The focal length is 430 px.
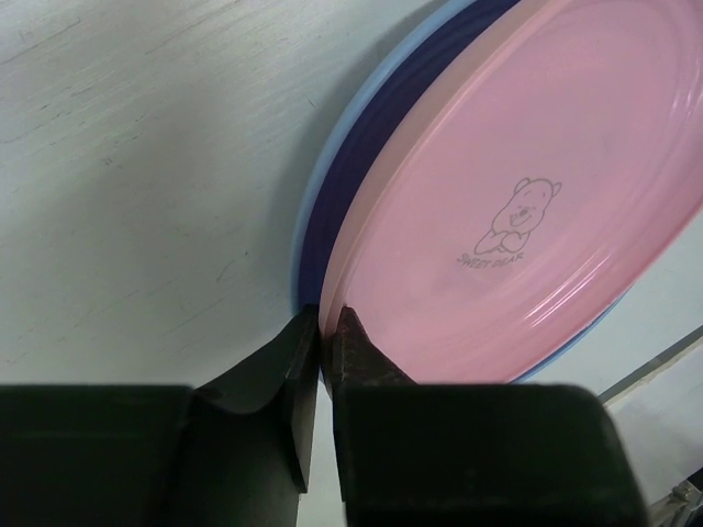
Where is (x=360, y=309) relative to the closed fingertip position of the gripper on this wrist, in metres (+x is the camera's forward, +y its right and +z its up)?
(0.007, 0.012, 0.002)

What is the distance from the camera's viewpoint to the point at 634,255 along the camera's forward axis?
8.51 inches

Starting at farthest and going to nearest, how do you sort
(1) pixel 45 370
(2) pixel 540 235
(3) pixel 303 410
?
1. (2) pixel 540 235
2. (1) pixel 45 370
3. (3) pixel 303 410

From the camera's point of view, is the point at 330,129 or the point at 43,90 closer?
the point at 43,90

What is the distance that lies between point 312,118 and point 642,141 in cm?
13.7

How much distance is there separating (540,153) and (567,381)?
0.241 meters

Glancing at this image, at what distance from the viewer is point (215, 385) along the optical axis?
81mm

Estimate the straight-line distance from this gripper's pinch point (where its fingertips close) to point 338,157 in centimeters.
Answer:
5.5

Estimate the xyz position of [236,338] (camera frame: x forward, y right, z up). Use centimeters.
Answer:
(17.8, -4.4, -2.9)

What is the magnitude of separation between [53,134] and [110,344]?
3.02 inches

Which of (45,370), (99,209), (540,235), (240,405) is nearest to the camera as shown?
(240,405)

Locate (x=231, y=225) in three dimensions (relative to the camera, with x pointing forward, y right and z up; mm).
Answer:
(150, -39, 15)

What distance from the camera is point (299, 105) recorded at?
0.137 m

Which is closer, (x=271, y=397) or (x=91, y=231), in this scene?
(x=271, y=397)

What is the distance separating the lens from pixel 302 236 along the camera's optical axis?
16.5cm

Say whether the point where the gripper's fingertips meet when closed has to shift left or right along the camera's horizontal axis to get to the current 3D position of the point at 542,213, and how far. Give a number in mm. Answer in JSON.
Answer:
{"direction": "right", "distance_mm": 89}

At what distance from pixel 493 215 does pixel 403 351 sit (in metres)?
0.071

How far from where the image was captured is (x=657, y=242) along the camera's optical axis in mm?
213

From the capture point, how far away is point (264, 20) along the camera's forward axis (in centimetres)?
12.0

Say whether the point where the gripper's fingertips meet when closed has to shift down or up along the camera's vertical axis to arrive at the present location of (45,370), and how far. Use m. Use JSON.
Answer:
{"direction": "down", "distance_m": 0.020}

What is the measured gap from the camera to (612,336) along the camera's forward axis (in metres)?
0.319

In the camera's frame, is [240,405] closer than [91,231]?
Yes

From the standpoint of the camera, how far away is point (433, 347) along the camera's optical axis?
0.671 ft

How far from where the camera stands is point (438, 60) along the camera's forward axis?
13.7 cm

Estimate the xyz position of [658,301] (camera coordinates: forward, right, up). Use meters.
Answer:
(0.318, 0.235, -0.025)

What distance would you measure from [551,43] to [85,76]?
0.420 feet

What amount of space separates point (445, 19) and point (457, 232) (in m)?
0.072
